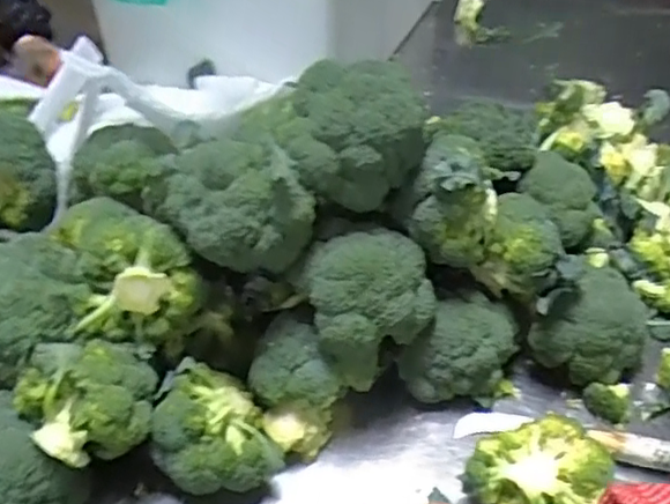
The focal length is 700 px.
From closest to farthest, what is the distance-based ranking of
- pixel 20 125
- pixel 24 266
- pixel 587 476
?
pixel 587 476
pixel 24 266
pixel 20 125

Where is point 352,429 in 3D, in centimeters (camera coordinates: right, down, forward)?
(1.7, 17.3, 67.9)

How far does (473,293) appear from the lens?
69.5 centimetres

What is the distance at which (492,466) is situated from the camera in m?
0.589

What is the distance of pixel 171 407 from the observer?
606 mm

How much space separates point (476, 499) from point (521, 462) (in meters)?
0.050

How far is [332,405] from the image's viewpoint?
2.184 feet

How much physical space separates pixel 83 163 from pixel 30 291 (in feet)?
0.541

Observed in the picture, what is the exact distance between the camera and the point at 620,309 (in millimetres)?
672

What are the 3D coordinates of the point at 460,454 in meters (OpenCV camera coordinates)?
(0.125, 0.203, 0.694)

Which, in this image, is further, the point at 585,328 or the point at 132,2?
the point at 132,2

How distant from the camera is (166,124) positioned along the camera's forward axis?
729mm

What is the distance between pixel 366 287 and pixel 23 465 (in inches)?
12.55

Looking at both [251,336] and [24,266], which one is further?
[251,336]

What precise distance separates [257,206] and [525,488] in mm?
321

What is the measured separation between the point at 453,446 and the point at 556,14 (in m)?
0.826

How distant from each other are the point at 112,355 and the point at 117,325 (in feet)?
0.133

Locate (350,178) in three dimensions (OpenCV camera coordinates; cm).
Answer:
(1.3, -6.1, 59.2)

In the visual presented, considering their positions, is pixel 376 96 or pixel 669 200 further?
pixel 669 200

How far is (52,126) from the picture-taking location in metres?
0.833

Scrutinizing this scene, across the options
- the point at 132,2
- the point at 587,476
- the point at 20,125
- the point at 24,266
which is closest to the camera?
the point at 587,476

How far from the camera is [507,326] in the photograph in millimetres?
688

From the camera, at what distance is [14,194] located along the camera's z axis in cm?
71.9
